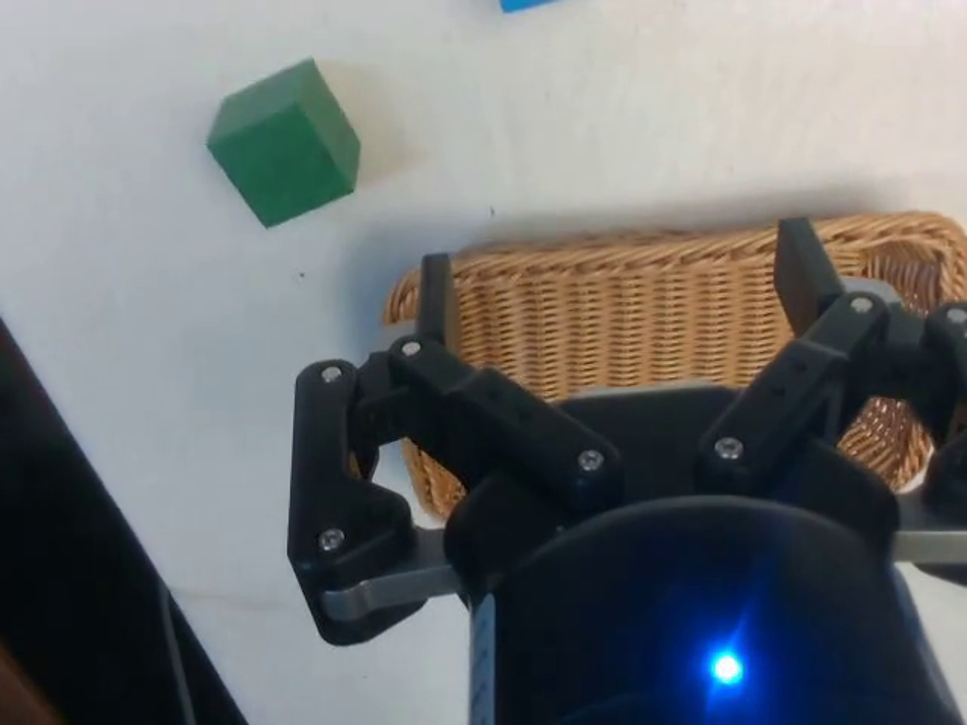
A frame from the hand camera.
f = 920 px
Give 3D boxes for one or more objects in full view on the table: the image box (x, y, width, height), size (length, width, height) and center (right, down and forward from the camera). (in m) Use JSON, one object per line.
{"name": "green cube", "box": [207, 59, 154, 168], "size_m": [0.051, 0.051, 0.052], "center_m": [-0.092, -0.108, 0.442]}

